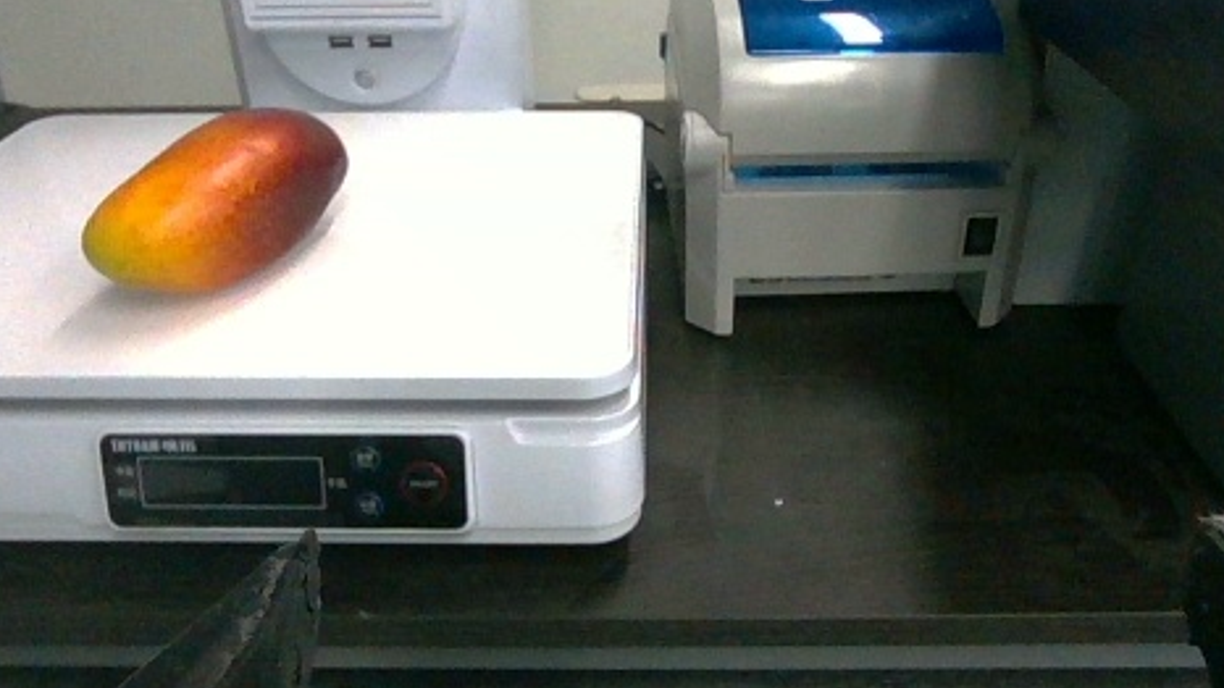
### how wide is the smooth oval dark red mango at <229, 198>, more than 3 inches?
No.

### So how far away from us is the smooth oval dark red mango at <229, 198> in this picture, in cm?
Roughly 40.2 centimeters from the viewpoint.

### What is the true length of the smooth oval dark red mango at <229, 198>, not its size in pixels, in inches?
It's about 4.3 inches long.

